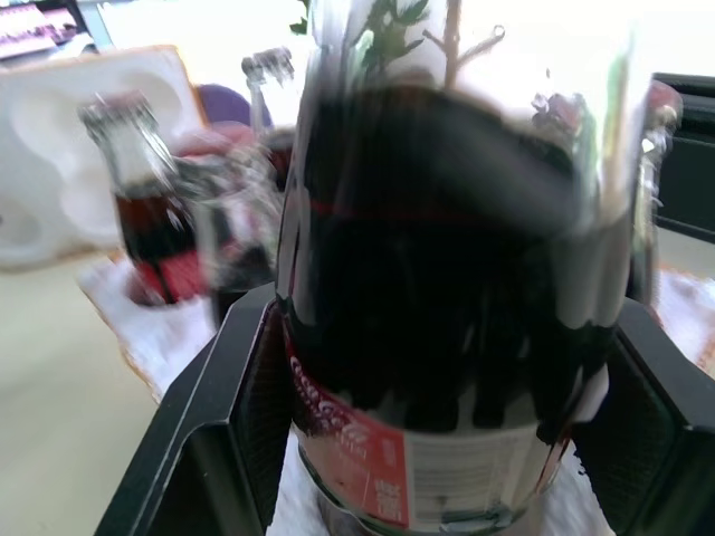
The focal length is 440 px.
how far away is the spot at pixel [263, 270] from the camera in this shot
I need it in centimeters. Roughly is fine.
The camera is separated from the spot at pixel [263, 270] by 16 centimeters.

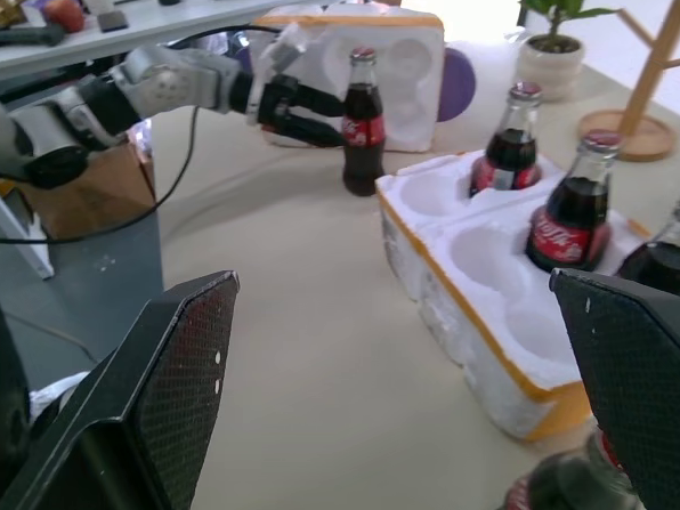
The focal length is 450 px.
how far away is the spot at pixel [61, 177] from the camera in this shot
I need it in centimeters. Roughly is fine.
The camera is separated from the spot at pixel [61, 177] by 45 centimeters.

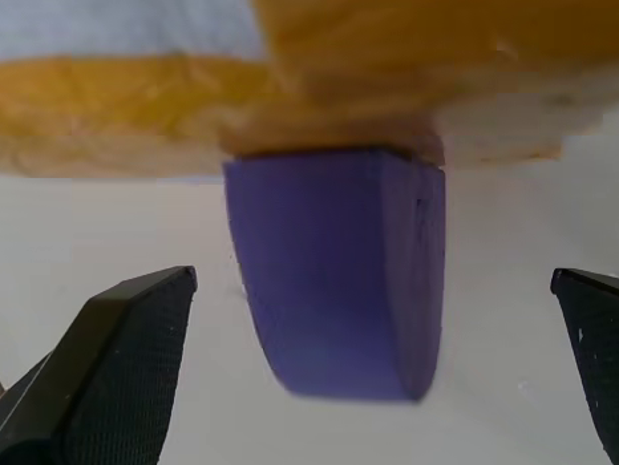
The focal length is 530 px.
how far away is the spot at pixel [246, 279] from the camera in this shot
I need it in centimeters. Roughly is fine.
The camera is separated from the spot at pixel [246, 279] by 8 centimeters.

